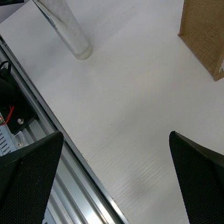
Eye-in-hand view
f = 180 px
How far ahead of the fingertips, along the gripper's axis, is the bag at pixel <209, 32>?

Along the gripper's pointing direction, the bag at pixel <209, 32> lies ahead of the fingertips by 0.231 m.

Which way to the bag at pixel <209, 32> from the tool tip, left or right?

Relative to the gripper, the bag at pixel <209, 32> is on the right.

